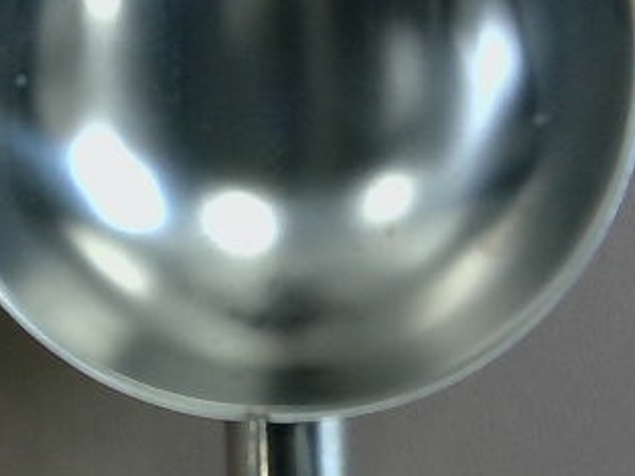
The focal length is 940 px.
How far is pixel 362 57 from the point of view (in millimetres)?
136

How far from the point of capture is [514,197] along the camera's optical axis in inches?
5.39

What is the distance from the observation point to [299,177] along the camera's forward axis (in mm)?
134

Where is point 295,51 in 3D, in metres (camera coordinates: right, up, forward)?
(-0.003, 0.027, 0.135)

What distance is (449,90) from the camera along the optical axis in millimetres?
137

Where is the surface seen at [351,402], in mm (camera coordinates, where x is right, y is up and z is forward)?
(4, -22, 126)

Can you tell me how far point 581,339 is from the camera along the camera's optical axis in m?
0.182

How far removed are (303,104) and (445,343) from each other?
39 mm

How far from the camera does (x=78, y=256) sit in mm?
127

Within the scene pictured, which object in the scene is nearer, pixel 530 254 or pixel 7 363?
pixel 530 254

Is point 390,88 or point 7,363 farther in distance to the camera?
point 7,363

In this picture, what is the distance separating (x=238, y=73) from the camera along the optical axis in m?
0.134

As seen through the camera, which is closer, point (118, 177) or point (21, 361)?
point (118, 177)

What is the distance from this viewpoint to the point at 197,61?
13.3 centimetres

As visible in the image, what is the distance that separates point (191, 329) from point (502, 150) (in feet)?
0.167

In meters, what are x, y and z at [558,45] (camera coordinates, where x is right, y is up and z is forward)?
(0.034, 0.028, 0.142)

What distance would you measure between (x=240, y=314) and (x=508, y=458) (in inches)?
3.13

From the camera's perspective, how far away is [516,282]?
134 millimetres

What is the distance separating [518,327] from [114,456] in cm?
8.1

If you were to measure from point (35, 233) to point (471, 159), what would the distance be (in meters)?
0.062
